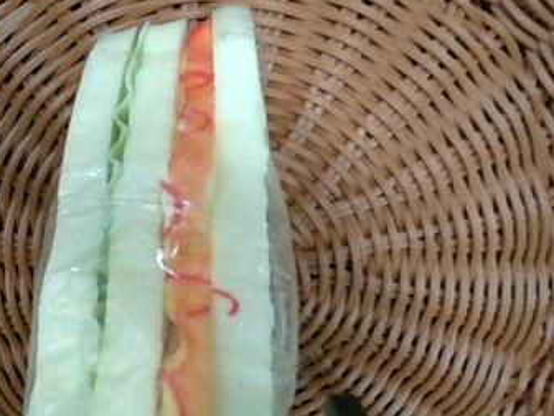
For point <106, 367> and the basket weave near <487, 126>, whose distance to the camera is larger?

the basket weave near <487, 126>

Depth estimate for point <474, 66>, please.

about 7.9 inches

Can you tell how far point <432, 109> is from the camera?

about 8.1 inches

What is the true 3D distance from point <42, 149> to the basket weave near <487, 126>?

about 5.5 inches

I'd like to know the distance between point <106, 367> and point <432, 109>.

about 5.1 inches

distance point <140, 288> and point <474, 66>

about 5.0 inches

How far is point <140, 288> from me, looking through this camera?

about 5.2 inches

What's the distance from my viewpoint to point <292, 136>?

about 8.0 inches

